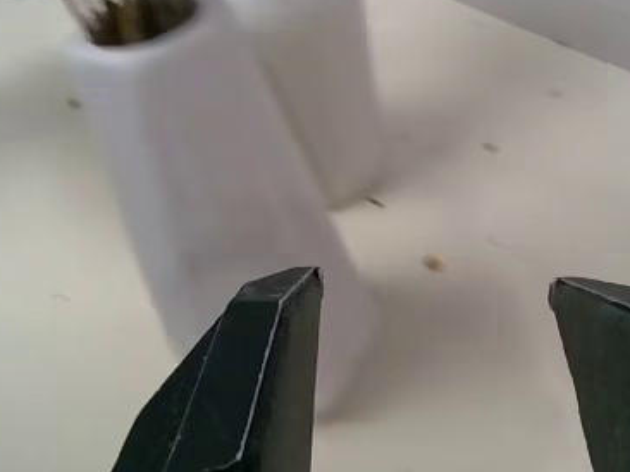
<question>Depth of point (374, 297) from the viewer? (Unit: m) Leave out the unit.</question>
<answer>0.289</answer>
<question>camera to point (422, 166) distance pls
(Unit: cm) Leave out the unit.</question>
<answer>34.4</answer>
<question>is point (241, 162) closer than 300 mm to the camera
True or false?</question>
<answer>true</answer>
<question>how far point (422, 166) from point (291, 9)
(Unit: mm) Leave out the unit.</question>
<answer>113</answer>
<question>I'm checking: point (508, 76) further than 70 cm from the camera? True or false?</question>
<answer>false</answer>
